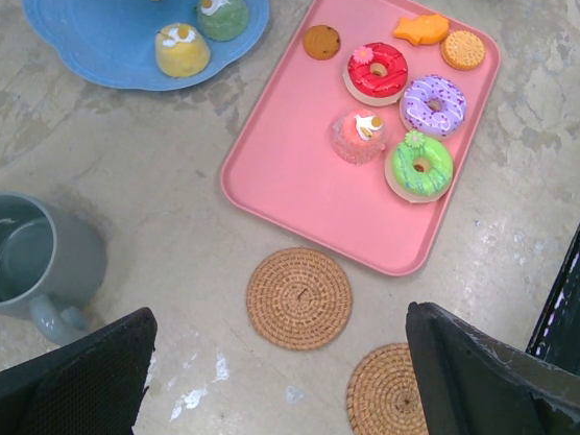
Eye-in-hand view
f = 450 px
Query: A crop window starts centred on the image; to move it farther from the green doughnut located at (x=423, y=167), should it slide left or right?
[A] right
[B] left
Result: B
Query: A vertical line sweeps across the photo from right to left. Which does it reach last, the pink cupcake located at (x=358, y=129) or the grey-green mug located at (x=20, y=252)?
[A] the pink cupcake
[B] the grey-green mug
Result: B
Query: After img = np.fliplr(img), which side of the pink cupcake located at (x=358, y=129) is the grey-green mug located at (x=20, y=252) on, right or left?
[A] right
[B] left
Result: A
